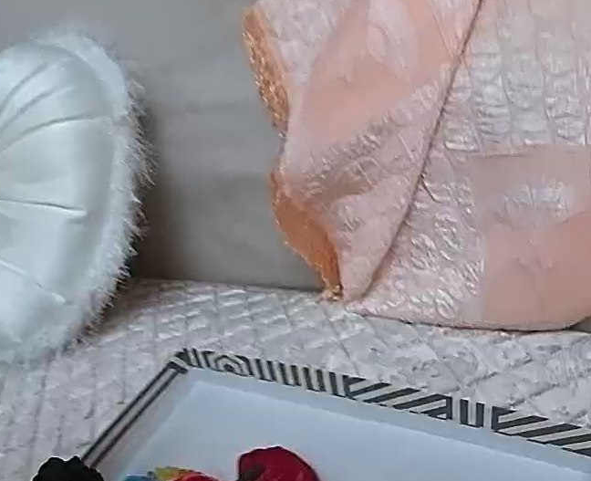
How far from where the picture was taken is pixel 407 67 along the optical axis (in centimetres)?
41.5

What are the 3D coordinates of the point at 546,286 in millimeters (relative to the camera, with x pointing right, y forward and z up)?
(185, 390, -25)

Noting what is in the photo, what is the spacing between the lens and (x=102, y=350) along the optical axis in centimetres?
54.5

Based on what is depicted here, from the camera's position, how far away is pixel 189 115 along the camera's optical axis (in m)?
0.574

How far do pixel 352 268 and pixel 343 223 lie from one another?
0.042 m

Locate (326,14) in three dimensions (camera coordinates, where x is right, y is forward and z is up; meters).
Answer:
(0.023, 0.466, 0.202)

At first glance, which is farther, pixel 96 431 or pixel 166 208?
pixel 166 208

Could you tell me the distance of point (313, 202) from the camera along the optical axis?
482 mm

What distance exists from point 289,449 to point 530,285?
217mm

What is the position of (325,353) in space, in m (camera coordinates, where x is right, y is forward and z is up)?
(0.024, 0.451, -0.092)

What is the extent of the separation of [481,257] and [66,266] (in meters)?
0.378

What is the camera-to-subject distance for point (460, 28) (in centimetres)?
39.7

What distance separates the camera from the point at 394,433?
1.144ft

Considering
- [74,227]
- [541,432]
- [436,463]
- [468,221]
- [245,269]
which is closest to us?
[541,432]

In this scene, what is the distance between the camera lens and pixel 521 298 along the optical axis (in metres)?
0.407

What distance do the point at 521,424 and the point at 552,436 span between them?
0.020 meters

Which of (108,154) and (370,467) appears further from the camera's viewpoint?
(108,154)

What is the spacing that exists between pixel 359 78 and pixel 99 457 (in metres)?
0.341

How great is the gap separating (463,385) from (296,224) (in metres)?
0.202

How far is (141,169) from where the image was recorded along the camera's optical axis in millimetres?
554

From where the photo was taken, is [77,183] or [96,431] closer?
[96,431]

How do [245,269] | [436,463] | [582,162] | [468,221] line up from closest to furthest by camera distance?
[436,463]
[582,162]
[468,221]
[245,269]

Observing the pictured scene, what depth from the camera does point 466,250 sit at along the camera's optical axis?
434 mm
